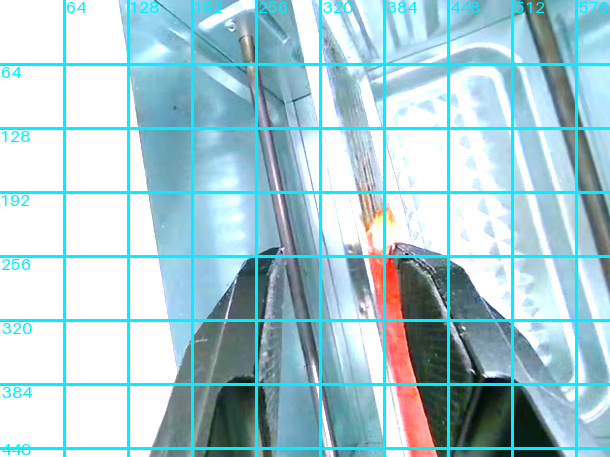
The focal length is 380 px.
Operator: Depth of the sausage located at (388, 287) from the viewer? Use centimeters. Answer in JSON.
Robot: {"value_cm": 11}
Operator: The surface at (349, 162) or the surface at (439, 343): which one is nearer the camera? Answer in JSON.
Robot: {"value": "surface at (439, 343)"}
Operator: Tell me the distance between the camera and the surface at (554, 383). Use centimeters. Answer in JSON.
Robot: {"value_cm": 6}
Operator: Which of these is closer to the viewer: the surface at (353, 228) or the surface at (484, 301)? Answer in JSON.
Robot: {"value": "surface at (484, 301)"}
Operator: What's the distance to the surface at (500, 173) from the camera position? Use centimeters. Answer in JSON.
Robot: {"value_cm": 25}
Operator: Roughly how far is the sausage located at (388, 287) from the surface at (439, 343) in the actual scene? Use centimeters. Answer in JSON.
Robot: {"value_cm": 4}
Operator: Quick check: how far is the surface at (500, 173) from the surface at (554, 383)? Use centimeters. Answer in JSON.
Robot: {"value_cm": 22}
